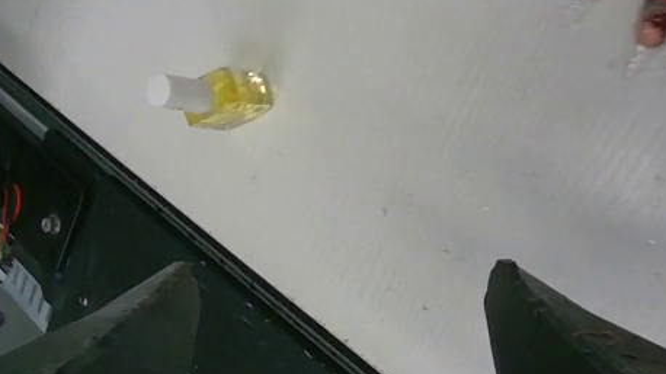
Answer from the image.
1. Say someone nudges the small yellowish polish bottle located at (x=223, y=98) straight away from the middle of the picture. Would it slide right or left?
Left.
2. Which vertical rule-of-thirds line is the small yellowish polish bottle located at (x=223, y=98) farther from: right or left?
Right.
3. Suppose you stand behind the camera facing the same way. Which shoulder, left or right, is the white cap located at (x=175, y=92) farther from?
Right.
